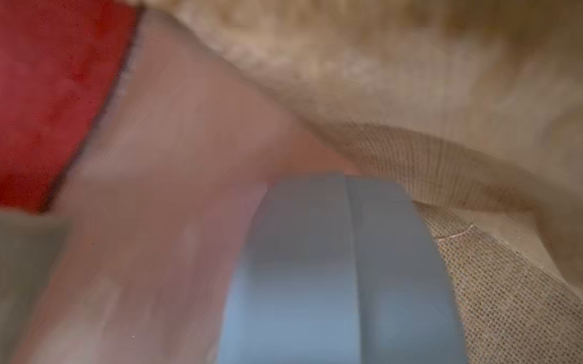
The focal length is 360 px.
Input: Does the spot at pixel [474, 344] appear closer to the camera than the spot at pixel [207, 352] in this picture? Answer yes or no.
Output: No
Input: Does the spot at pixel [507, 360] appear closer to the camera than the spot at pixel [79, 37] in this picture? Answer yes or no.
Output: No
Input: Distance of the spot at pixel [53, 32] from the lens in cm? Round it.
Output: 6 centimetres
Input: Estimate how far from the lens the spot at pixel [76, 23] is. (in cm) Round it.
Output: 6 centimetres
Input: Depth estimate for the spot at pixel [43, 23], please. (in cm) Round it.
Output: 6 centimetres
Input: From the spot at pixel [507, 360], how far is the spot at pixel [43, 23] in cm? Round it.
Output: 25 centimetres
